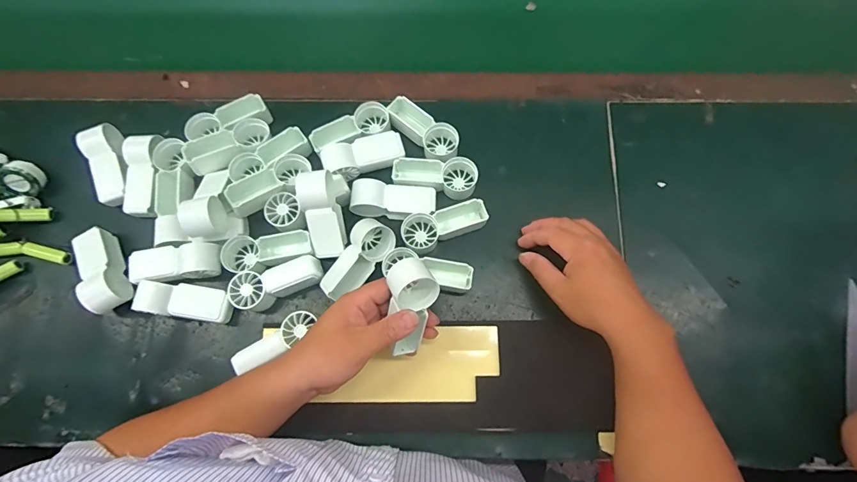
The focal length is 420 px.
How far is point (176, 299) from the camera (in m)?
0.420
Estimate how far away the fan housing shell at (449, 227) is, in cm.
45.9
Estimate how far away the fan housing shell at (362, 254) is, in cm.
44.3
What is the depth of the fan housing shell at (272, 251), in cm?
45.5
